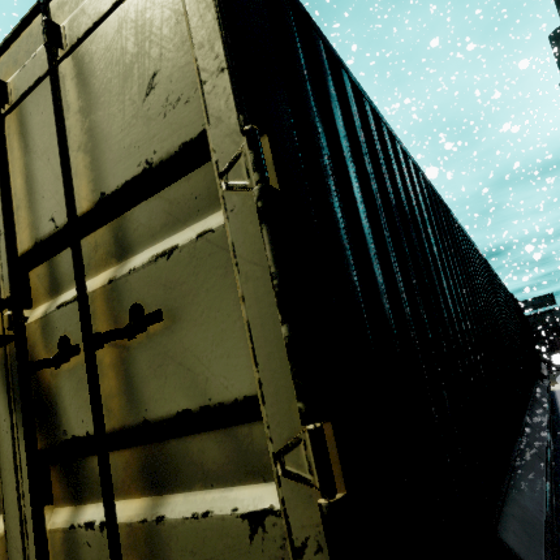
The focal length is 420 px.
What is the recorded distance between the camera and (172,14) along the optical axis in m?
1.33

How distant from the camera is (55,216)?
1558 millimetres

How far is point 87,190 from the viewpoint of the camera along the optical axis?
4.81ft

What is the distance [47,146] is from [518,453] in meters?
3.69

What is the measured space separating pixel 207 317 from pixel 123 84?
82 cm

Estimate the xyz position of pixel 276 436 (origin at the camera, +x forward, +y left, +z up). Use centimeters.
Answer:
(92, 1, -36)

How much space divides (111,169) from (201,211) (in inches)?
15.7

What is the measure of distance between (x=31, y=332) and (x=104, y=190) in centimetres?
60

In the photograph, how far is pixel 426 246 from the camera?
2646 millimetres

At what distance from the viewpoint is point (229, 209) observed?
1.09m

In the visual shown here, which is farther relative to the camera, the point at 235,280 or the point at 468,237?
the point at 468,237

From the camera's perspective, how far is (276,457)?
91cm

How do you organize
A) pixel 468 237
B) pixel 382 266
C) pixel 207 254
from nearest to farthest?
pixel 207 254
pixel 382 266
pixel 468 237

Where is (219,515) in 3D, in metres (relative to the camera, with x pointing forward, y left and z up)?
(1.00, 0.15, -0.59)

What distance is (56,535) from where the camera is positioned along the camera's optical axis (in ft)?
4.44

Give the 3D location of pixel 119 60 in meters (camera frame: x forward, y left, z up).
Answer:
(1.45, 0.50, 0.68)

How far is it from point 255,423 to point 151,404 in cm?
35

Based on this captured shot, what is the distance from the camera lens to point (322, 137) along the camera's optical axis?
66.1 inches

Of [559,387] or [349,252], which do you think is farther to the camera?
[559,387]

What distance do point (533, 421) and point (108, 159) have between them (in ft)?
17.5

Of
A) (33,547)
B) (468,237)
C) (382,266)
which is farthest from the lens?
(468,237)

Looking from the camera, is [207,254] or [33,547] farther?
[33,547]

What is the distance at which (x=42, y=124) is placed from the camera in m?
1.67
